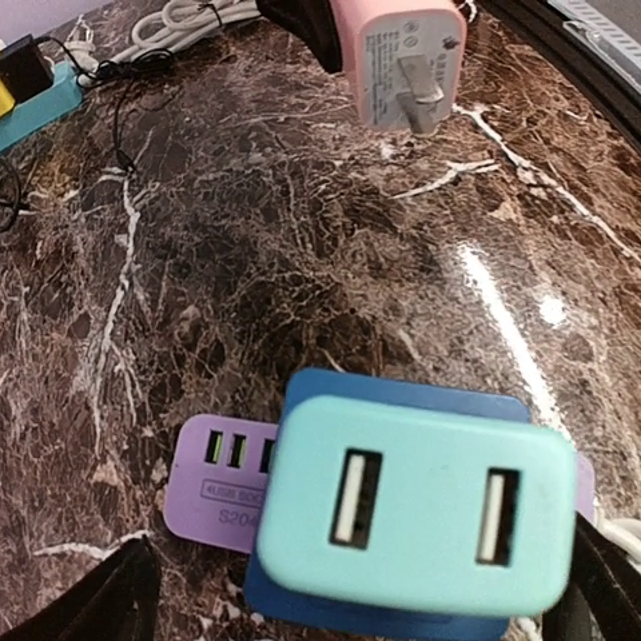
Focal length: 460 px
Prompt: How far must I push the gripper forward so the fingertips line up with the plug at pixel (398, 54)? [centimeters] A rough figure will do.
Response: 5 cm

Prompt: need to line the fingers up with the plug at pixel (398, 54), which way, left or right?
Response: right

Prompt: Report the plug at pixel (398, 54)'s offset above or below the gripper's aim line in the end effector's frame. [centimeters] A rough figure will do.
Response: up: 11 cm

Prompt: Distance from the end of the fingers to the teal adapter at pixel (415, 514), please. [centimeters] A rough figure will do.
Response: 5 cm

